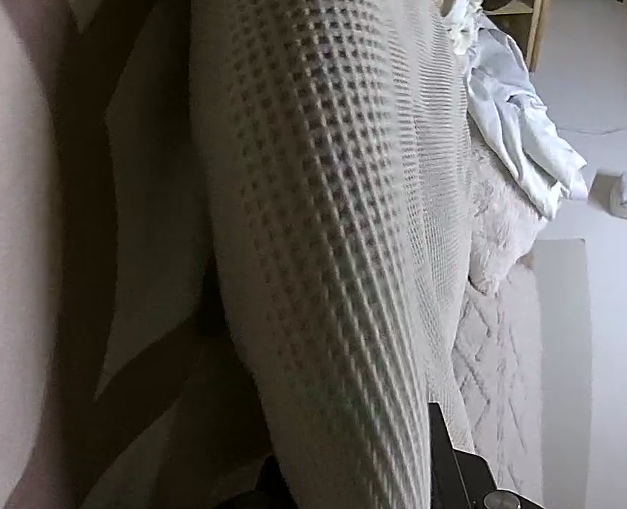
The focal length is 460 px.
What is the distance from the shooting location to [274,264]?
0.205ft

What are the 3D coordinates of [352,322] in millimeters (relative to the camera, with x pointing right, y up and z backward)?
(5, -9, -62)

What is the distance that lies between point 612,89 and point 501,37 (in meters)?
0.658

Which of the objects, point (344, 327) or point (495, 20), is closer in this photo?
point (344, 327)

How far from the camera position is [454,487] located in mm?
78

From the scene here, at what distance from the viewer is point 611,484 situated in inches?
40.96

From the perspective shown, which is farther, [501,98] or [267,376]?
[501,98]

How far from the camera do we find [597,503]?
41.16 inches

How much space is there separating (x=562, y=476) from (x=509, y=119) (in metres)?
1.059

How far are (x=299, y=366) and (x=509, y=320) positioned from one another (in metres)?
0.863

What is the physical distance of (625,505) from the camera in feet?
3.314

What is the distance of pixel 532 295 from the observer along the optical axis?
3.118ft

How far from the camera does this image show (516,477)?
76.3 centimetres

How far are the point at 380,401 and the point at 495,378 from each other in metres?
0.806

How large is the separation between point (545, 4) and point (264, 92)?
1.168 m

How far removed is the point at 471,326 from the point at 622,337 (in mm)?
698

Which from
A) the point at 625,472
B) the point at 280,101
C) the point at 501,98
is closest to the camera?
the point at 280,101

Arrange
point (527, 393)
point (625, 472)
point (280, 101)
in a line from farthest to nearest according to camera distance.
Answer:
point (625, 472) > point (527, 393) > point (280, 101)

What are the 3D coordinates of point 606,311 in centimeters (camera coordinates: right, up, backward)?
(83.7, -15.1, -111.1)

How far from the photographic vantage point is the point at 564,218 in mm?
1179

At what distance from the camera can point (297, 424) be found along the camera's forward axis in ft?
0.210

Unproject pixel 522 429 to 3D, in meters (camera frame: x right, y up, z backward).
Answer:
(0.420, -0.353, -0.808)

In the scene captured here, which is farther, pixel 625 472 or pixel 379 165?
pixel 625 472
